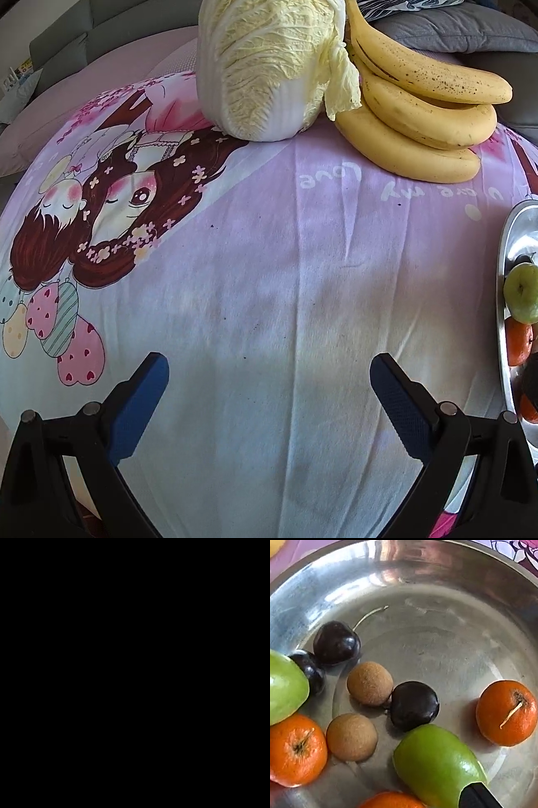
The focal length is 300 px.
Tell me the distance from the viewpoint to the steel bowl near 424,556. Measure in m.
about 0.202m
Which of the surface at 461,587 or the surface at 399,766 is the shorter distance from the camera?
the surface at 399,766
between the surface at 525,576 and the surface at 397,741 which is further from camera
the surface at 525,576
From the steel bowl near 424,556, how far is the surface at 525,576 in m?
about 0.074m
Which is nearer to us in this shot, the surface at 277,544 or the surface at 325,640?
the surface at 325,640
